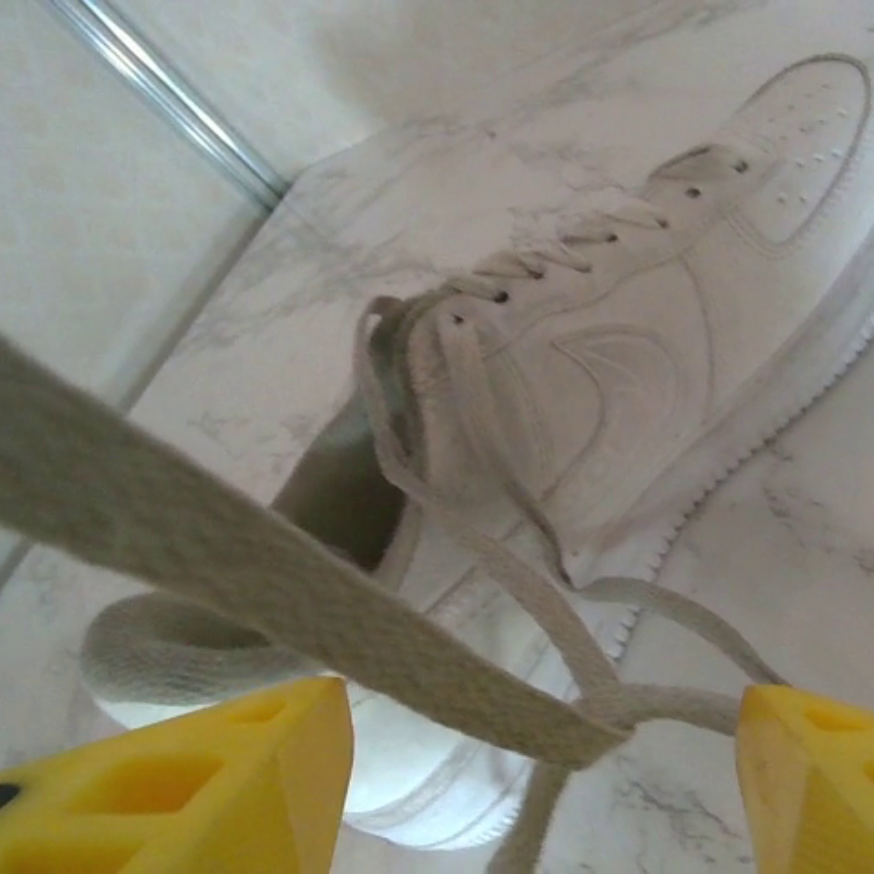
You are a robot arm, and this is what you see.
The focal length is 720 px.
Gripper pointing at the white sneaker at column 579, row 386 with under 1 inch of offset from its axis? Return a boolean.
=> true
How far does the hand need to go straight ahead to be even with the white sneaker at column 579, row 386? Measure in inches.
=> 3.6
